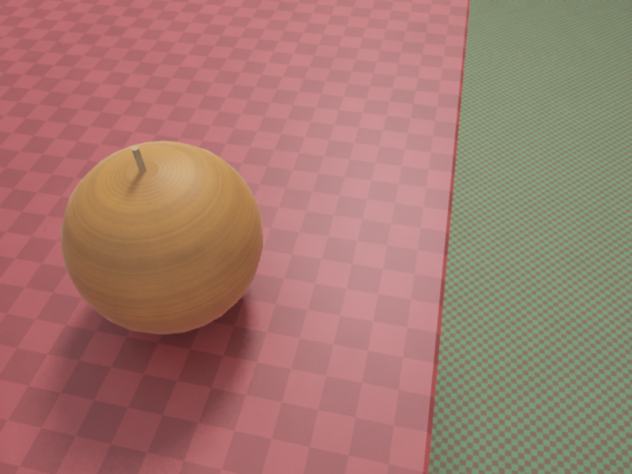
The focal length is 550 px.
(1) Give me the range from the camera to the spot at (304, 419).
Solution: 20.2 centimetres.
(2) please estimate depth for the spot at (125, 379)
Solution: 21.4 centimetres.
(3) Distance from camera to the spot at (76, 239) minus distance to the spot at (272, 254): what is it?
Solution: -6.8 centimetres.
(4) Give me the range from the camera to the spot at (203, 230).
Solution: 18.5 centimetres.
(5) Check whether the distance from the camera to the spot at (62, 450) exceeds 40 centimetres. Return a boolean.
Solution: False
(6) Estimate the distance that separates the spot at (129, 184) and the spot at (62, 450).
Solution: 9.9 centimetres.
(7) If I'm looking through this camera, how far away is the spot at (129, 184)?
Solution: 18.6 centimetres.
